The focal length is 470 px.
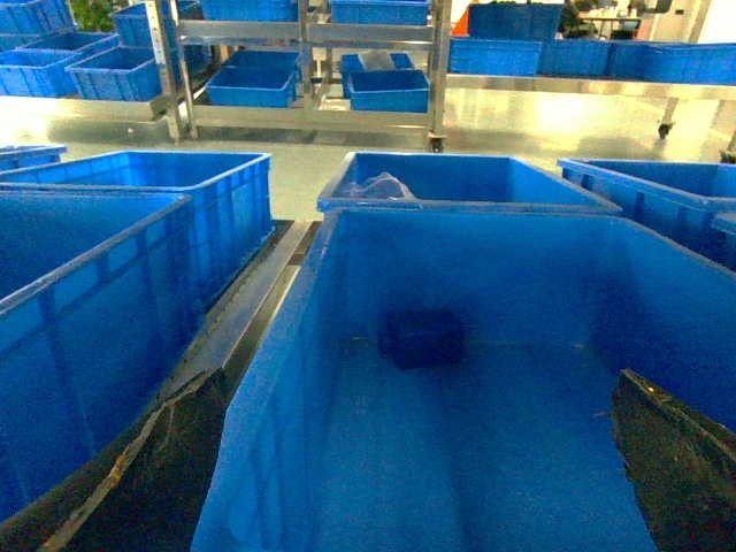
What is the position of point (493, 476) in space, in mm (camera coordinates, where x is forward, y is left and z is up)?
(366, -91, -150)

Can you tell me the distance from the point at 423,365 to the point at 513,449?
0.133 metres

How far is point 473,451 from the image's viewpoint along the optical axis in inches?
15.34

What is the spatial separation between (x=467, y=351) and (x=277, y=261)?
1.277ft

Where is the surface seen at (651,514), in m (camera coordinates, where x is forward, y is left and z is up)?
(0.091, -0.054, -0.045)

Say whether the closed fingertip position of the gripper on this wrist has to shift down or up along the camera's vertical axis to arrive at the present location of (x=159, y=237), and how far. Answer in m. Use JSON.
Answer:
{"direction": "up", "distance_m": 0.073}

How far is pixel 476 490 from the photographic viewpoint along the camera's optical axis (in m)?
0.354

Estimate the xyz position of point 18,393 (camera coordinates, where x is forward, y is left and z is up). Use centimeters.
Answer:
(26.7, 20.9, -6.1)

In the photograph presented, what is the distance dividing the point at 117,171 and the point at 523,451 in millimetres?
918

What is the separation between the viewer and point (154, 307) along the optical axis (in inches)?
17.69

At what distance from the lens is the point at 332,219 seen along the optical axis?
17.85 inches

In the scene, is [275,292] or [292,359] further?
[275,292]

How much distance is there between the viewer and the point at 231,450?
0.532 feet

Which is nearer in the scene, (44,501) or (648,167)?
(44,501)

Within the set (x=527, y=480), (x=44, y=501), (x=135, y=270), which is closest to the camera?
(x=44, y=501)

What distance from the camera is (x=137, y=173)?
0.967 metres

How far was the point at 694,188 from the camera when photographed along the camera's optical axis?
0.947 metres

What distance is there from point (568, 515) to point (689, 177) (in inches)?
34.58

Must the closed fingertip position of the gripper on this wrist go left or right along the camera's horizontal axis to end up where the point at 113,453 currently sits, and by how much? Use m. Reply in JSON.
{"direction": "left", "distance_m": 0.051}

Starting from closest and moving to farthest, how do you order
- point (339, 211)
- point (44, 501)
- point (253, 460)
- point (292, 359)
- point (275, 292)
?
1. point (44, 501)
2. point (253, 460)
3. point (292, 359)
4. point (339, 211)
5. point (275, 292)

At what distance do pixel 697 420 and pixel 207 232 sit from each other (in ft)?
2.064

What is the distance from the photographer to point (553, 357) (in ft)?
1.705

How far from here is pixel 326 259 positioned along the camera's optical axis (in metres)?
0.364

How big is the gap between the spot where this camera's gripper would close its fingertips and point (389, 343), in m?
0.400

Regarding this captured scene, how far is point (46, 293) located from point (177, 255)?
8.40 inches

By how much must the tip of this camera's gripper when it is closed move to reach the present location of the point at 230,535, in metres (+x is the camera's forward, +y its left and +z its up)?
(0.043, 0.055, -0.055)

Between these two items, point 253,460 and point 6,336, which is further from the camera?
point 6,336
